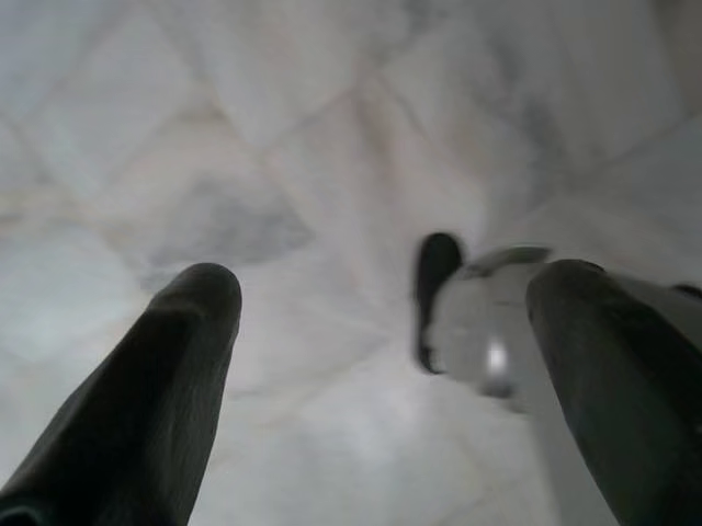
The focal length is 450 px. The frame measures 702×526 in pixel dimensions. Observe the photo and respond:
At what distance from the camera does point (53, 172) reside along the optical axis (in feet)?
2.033

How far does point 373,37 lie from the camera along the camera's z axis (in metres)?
0.574

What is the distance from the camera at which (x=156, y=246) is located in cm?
61.9

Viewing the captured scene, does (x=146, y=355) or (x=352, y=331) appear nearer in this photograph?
(x=146, y=355)

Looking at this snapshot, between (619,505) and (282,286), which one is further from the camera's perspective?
(282,286)

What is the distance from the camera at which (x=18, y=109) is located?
616 mm

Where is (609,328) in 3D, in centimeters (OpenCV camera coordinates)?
(4.2, 1.1, 7.3)

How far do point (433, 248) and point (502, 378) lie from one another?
37.2 cm

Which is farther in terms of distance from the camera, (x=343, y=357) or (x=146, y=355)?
(x=343, y=357)

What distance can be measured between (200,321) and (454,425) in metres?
0.593

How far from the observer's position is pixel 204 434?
7.6cm

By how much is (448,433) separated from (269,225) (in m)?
0.374

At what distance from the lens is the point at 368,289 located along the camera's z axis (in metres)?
0.599

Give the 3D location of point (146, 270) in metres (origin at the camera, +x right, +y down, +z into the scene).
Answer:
(-0.293, 0.011, 0.623)

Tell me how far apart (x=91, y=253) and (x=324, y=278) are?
0.335 m

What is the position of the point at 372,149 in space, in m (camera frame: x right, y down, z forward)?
(0.023, -0.148, 0.585)

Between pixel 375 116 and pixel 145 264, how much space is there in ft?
1.238

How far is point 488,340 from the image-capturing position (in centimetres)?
23.1

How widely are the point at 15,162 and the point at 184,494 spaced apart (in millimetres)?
734

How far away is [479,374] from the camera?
0.251m

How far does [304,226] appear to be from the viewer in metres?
0.600
